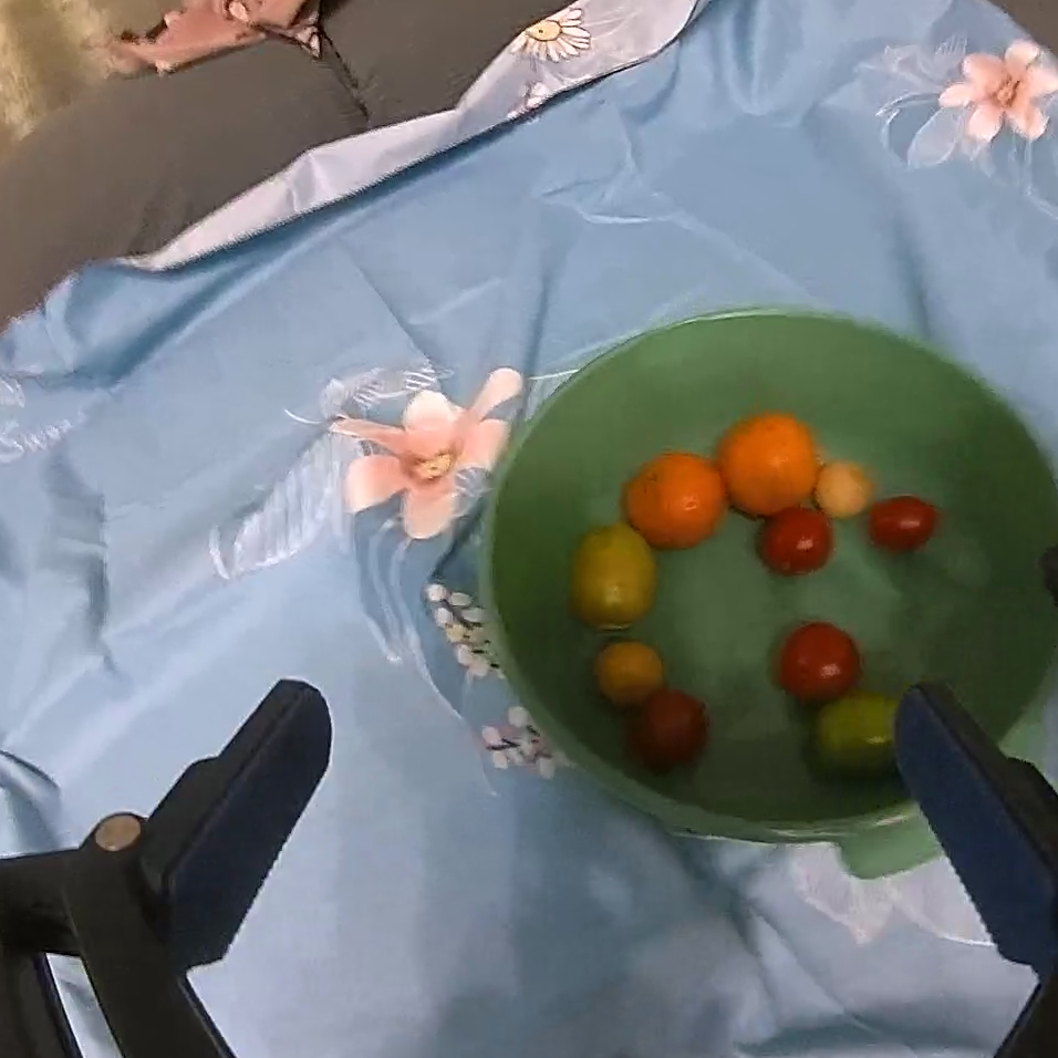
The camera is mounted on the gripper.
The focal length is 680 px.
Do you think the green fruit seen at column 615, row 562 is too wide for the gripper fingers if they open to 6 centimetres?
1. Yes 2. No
2
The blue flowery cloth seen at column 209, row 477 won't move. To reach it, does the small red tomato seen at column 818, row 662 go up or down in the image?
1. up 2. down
1
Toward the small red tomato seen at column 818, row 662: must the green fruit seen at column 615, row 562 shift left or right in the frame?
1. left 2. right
2
